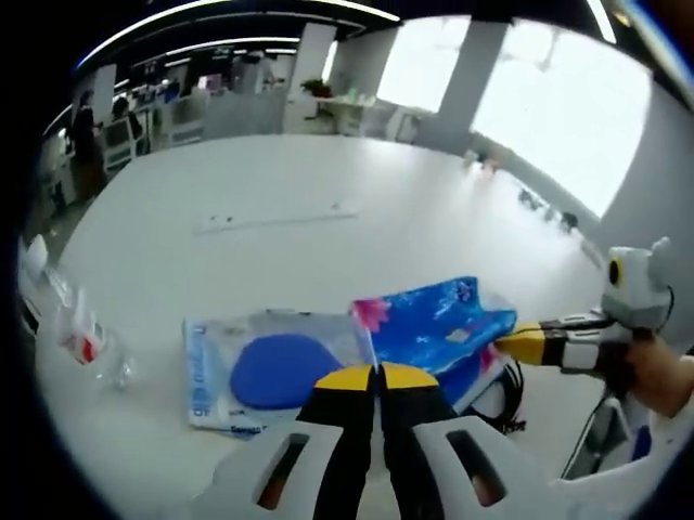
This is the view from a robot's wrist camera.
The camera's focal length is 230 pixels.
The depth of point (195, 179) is 40.2 centimetres.
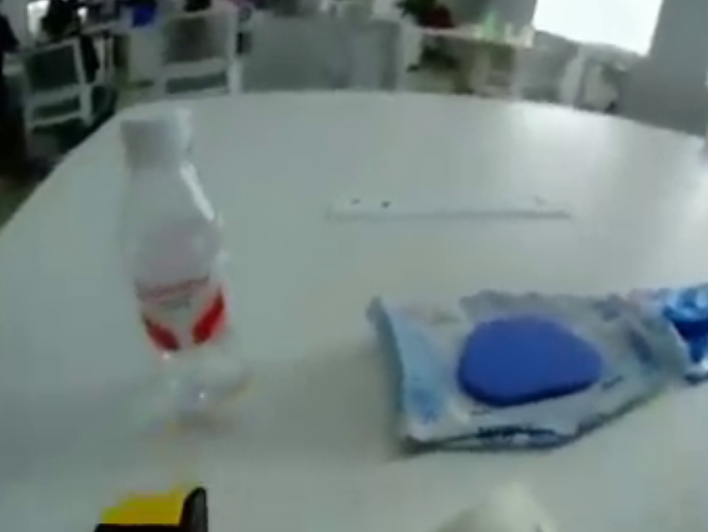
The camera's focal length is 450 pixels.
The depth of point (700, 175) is 73.2 centimetres.
